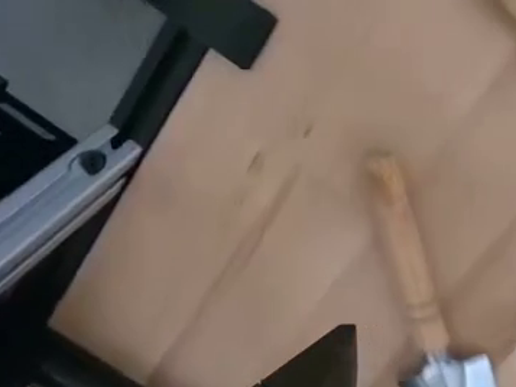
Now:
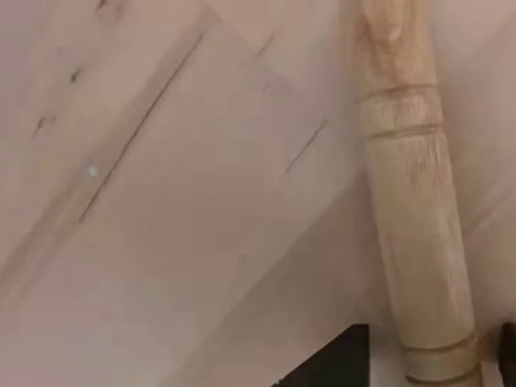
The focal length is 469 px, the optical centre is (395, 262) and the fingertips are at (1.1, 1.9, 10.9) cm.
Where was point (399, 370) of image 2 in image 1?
[405, 314]
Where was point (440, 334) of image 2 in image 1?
[420, 295]
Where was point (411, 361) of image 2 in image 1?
[409, 308]
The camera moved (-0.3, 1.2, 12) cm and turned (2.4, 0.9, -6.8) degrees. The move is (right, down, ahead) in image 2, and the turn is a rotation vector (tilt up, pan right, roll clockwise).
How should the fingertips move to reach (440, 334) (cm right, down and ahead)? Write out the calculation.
Same point in image 1: (420, 295)
Lens distortion: small
Without the rotation = (420, 295) rotated by (-2.4, -0.9, 6.8) degrees = (407, 317)
Disparity in x = 407 − 440 = -33 px
Pixels from centre = 407 − 395 = 12 px
Depth = (focal length × move right − pixels from centre × move ahead) ÷ disparity = (469 × (-0.3) − 12 × 12) ÷ (-33) = (-140.7 − 144) ÷ (-33) = -284.7 ÷ (-33) = 8.6 cm
Right of the camera = (x − centre x) × depth ÷ focal length = (440 − 395) × 8.6 ÷ 469 = 0.8 cm
Down from the camera = (y − centre y) × depth ÷ focal length = (334 − 262) × 8.6 ÷ 469 = 1.3 cm
Offset = (right, down, depth) − fingertips = (0.8, 1.3, 8.6) − (1.1, 1.9, 10.9) = (-0.3, -0.6, -2.3) cm
Between the fingers? maybe
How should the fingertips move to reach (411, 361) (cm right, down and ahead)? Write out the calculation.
Same point in image 1: (409, 308)
Lens distortion: small, but there's too little parallax to triangulate reliably
Depth by eye ≈ 9.9 cm
Right of the camera = (x − centre x) × depth ÷ focal length = (411 − 395) × 9.9 ÷ 469 = 0.3 cm
Down from the camera = (y − centre y) × depth ÷ focal length = (361 − 262) × 9.9 ÷ 469 = 2.1 cm
Offset = (right, down, depth) − fingertips = (0.3, 2.1, 9.9) − (1.1, 1.9, 10.9) = (-0.8, 0.2, -1.0) cm
Between the fingers? yes
